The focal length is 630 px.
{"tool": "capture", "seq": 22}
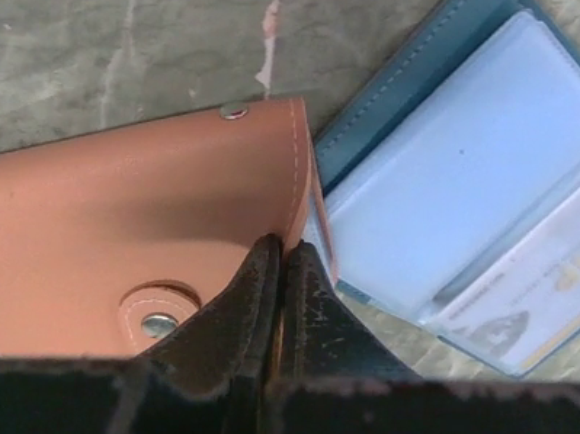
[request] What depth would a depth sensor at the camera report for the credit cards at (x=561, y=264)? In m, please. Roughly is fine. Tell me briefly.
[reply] 0.22m, roughly.
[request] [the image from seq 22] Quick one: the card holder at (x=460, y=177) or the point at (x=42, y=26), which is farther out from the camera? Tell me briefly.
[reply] the card holder at (x=460, y=177)
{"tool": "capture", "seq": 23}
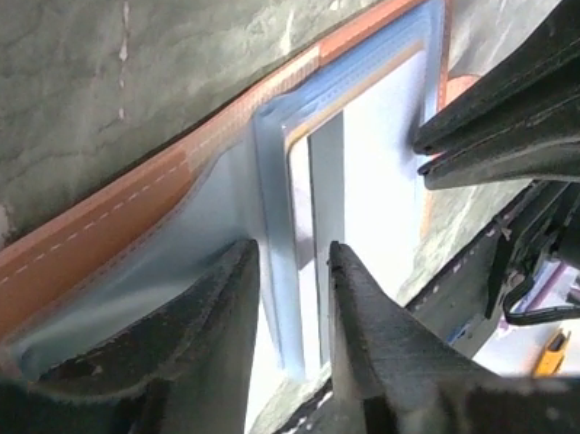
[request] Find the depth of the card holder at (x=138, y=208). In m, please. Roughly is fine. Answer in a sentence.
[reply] It's roughly 0.12m from the lens.
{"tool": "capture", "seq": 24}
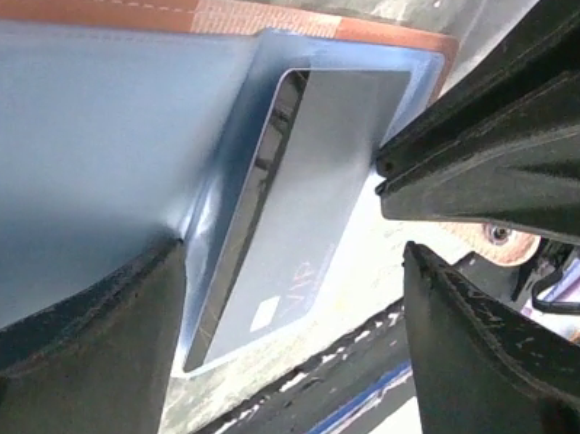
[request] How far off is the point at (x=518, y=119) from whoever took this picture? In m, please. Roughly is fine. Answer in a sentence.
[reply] It's roughly 0.14m from the lens.
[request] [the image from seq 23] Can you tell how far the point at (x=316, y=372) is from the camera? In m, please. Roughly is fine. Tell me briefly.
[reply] Approximately 0.21m.
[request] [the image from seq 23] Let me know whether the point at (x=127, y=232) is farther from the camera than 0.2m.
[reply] Nope
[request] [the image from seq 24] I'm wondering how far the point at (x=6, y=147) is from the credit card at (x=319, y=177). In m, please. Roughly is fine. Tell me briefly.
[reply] Just about 0.08m.
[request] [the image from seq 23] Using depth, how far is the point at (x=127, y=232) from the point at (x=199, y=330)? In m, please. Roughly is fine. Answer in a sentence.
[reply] My estimate is 0.03m.
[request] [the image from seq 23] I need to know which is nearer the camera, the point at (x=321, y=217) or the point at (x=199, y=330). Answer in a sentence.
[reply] Pretty sure it's the point at (x=199, y=330).
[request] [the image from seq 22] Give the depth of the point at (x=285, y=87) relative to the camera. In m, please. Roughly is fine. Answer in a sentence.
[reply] It's about 0.16m away.
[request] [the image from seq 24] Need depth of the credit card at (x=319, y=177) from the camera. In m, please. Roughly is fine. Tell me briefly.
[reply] About 0.16m from the camera.
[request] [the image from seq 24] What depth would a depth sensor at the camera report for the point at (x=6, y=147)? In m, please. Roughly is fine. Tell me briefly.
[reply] 0.11m or so.
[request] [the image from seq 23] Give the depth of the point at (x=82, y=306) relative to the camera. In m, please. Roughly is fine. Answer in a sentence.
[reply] The point at (x=82, y=306) sits about 0.12m away.
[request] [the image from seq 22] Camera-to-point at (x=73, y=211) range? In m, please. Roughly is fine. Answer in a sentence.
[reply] The camera is 0.15m from the point at (x=73, y=211).
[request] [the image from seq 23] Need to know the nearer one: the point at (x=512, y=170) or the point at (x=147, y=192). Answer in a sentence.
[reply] It's the point at (x=147, y=192).
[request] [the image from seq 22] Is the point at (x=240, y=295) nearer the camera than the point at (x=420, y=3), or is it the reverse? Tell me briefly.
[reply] Should be the point at (x=240, y=295).
